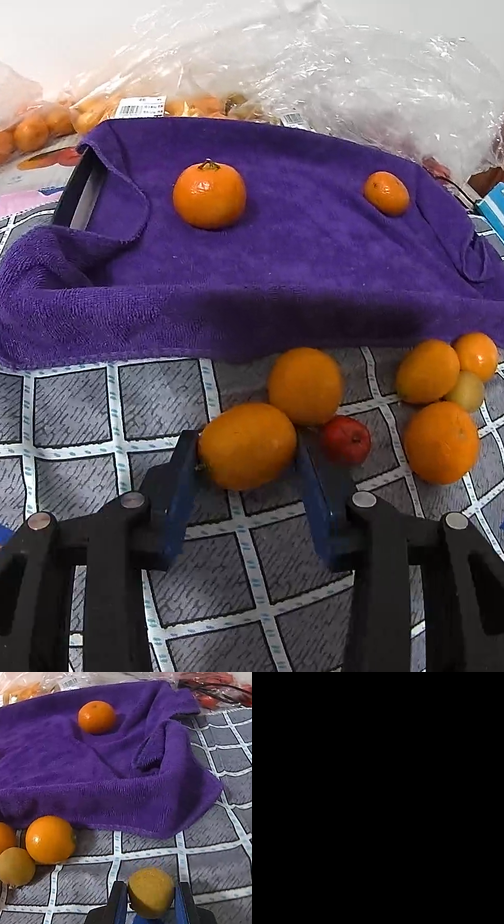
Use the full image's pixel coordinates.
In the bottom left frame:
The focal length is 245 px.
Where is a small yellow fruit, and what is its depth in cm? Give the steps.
Location: (151, 892)
Endpoints: (150, 867), (150, 919)
Apparent size = 919 − 867 = 52 px
Actual size ≈ 2.6 cm
Depth = focal length × actual size / apparent size = 245 × 2.6 / 52 = 12.2 cm
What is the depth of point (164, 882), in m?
0.116
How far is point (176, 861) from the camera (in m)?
0.150
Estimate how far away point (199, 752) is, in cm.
22.2
